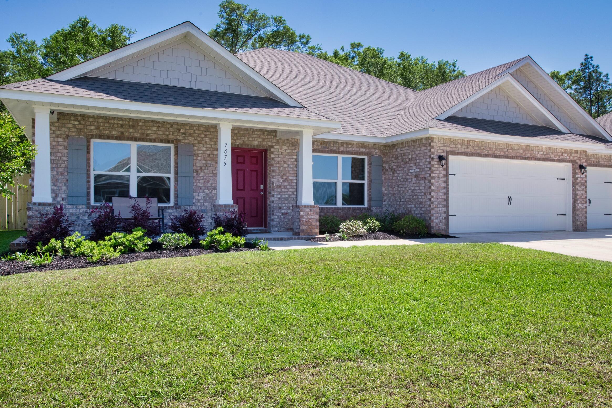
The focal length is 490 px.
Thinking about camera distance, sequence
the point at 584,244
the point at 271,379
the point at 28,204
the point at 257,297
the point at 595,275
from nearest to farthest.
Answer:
the point at 271,379 < the point at 257,297 < the point at 595,275 < the point at 28,204 < the point at 584,244

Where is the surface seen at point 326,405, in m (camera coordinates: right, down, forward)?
(0.15, 1.46, 3.51)

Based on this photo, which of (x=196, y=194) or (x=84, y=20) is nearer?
(x=196, y=194)

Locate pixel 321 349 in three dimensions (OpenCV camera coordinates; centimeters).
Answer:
(15, 133, 442)

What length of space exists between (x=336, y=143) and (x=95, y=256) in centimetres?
846

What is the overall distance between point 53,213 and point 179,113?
11.0 ft

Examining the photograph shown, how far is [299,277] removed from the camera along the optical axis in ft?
22.4

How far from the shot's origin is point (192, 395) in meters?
3.64

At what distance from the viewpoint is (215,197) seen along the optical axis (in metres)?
12.8

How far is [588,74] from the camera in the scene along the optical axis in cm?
4050

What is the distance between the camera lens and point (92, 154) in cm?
1174

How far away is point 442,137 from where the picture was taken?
45.1ft

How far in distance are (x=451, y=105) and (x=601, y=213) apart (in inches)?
300

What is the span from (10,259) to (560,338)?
27.7 ft

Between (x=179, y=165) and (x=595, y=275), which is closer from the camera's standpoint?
(x=595, y=275)

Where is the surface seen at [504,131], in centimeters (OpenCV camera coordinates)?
(612, -224, 1471)

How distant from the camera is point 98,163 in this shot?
11.8 meters

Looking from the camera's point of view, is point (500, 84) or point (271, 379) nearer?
point (271, 379)

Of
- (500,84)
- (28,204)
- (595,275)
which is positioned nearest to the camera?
(595,275)

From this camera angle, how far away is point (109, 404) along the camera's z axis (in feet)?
11.5

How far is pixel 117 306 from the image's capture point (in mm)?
5543

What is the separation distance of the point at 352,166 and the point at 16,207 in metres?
11.3

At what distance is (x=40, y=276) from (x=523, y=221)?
13.6 meters
